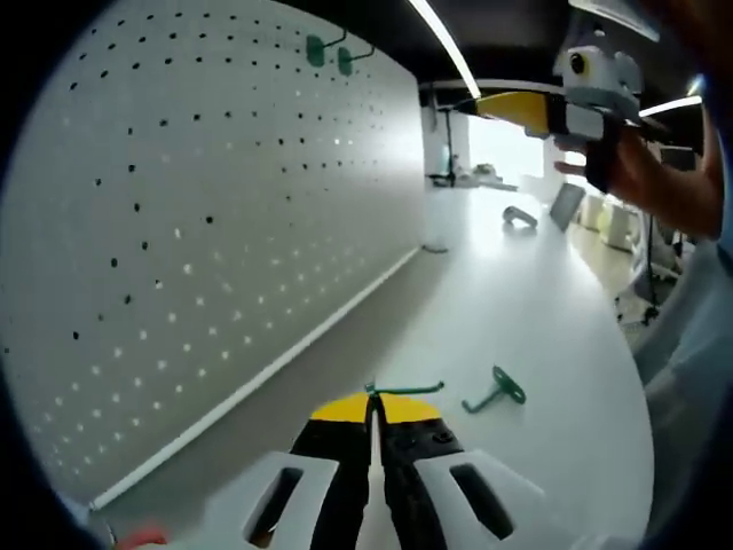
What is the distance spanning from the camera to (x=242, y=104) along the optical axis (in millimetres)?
132

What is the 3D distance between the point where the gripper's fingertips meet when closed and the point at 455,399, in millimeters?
101

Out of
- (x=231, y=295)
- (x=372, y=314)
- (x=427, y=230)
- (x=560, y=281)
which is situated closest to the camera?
(x=231, y=295)

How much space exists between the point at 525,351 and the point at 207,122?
0.344 meters

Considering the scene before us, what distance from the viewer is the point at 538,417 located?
138mm

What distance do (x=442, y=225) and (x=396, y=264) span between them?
1.098 feet

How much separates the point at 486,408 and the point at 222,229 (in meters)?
0.246

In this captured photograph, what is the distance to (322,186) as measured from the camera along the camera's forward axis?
231 millimetres

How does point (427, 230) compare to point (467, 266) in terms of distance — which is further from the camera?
point (427, 230)

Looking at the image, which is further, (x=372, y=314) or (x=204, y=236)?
(x=372, y=314)

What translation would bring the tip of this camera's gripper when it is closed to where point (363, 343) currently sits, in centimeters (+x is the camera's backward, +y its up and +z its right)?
(-12.8, -1.6, -0.5)

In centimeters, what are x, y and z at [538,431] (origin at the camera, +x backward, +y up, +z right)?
(-12.7, -11.7, 13.0)

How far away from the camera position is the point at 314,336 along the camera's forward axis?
0.261 metres

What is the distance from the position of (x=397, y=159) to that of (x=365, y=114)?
0.107m

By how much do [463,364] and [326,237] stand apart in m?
0.189

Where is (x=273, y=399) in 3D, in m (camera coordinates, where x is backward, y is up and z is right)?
(-0.185, -0.105, -0.087)

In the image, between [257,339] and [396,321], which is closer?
[257,339]

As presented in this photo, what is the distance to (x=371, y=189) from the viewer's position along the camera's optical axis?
12.12 inches

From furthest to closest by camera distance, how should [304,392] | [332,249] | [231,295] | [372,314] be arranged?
[372,314], [332,249], [304,392], [231,295]

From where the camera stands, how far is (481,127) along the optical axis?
3.982 meters

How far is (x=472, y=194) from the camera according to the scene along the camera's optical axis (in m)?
1.368

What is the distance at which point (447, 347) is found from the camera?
9.21 inches

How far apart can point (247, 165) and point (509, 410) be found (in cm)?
28.3

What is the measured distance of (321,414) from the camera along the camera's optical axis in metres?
0.083

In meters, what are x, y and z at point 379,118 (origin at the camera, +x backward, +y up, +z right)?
(-0.288, 0.228, 0.012)

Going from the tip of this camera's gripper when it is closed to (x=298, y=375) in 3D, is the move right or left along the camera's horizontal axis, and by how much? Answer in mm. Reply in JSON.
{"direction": "left", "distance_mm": 67}

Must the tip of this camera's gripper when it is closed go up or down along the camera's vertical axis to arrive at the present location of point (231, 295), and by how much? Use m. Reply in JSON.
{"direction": "up", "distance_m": 0.039}
